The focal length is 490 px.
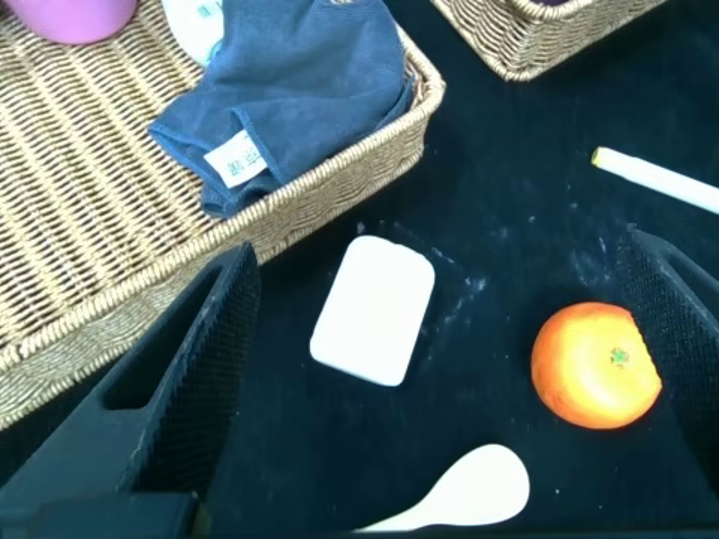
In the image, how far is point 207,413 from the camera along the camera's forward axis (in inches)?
3.50

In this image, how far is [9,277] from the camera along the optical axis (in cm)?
30.3

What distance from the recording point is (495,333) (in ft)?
1.032

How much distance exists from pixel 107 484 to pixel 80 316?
0.200m

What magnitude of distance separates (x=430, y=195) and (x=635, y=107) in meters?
0.205

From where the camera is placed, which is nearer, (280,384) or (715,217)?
(280,384)

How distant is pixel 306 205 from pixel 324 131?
1.81 inches

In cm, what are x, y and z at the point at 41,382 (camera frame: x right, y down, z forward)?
(-16.7, 6.0, 26.7)

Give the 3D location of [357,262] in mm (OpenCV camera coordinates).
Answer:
(-1, -4, 303)

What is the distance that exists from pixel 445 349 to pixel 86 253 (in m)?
0.232

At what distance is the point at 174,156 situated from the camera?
324 mm

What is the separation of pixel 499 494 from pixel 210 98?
313mm

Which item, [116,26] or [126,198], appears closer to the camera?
[126,198]

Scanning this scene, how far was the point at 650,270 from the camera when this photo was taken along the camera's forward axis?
10.0 cm

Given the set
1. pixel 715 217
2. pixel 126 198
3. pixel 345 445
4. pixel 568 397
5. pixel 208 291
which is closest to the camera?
pixel 208 291

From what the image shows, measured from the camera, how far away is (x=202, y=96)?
0.338m

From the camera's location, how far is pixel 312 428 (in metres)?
0.288

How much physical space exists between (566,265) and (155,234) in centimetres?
27.9

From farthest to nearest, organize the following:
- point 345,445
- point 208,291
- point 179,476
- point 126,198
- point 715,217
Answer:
point 715,217 > point 126,198 > point 345,445 > point 208,291 > point 179,476

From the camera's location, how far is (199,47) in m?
0.341

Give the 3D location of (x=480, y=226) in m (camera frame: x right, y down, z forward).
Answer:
(0.087, -0.031, 0.342)

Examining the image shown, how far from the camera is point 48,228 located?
31.5 cm

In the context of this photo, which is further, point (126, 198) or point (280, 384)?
point (126, 198)
